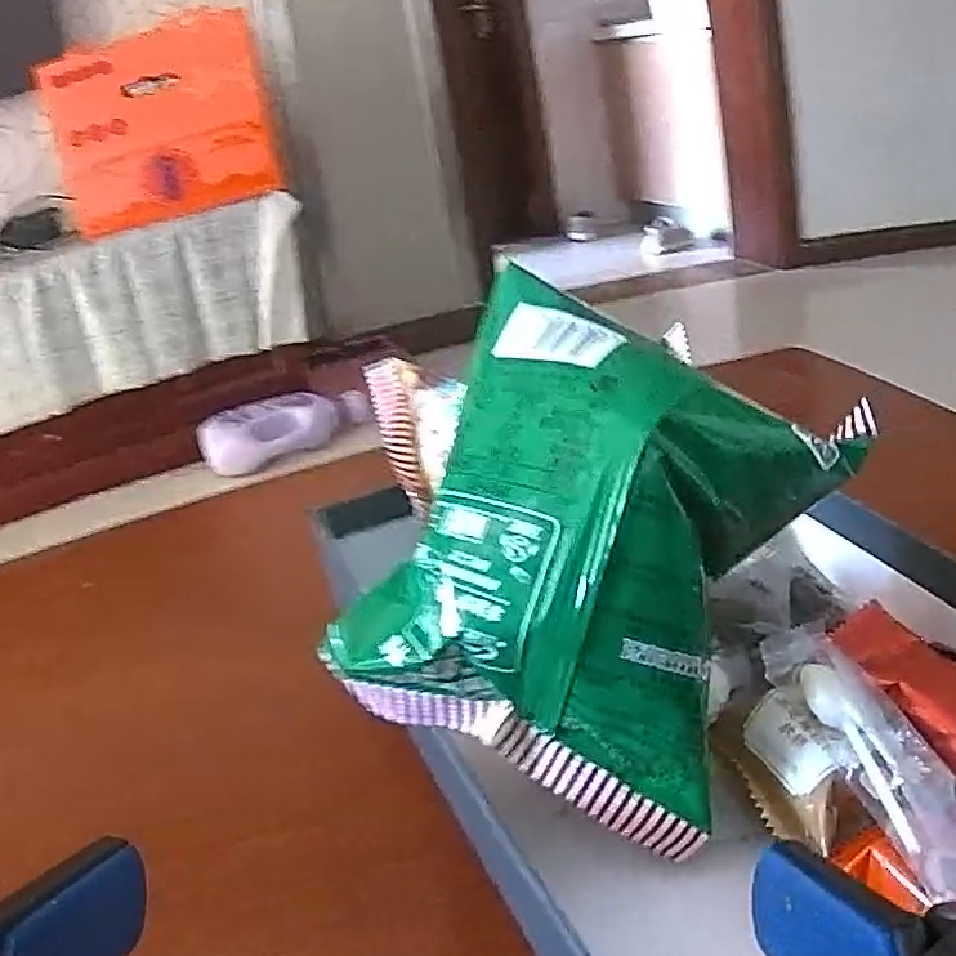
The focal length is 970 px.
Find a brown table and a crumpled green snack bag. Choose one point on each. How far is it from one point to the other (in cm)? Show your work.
Brown table: at (4, 746), depth ≈ 34.8 cm
Crumpled green snack bag: at (584, 566), depth ≈ 21.6 cm
Offset in the image plane ≈ 21.6 cm
Depth offset = 34.8 − 21.6 = 13.2 cm
Total distance = √(offset in the image plane² + depth offset²) = √(21.6² + 13.2²) = 25.3 cm
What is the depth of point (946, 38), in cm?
244.7
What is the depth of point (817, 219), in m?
2.606
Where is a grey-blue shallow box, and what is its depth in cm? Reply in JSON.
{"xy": [557, 927], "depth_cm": 19.9}
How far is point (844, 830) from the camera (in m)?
0.231
